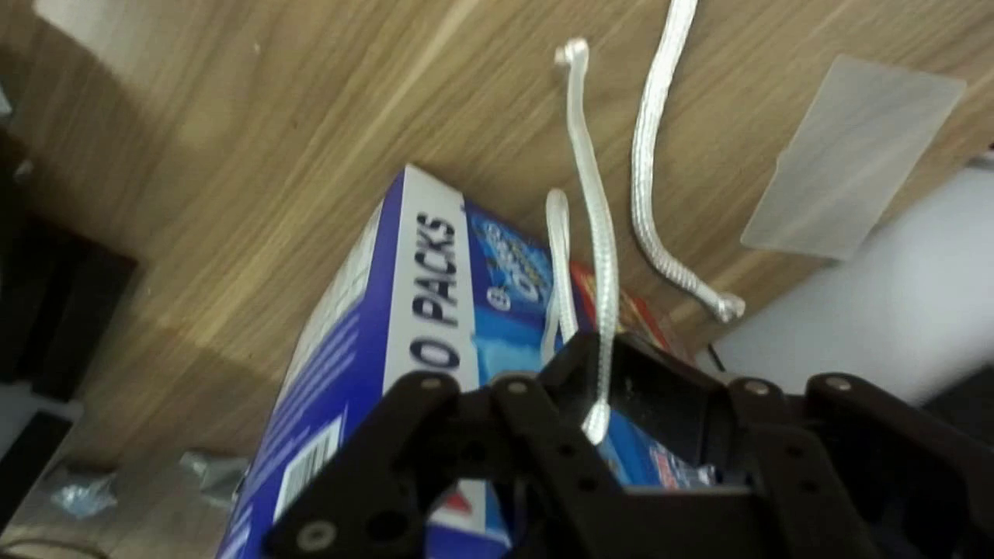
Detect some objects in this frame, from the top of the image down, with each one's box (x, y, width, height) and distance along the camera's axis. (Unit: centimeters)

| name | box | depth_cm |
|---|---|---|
| white object | [741, 56, 224, 204] | 36.3 |
| blue snack box | [217, 165, 494, 394] | 27.0 |
| white object | [714, 168, 280, 234] | 39.3 |
| black plastic object | [0, 216, 135, 185] | 38.1 |
| crumpled silver wrapper | [179, 450, 70, 59] | 49.7 |
| crumpled silver wrapper | [43, 464, 75, 55] | 50.0 |

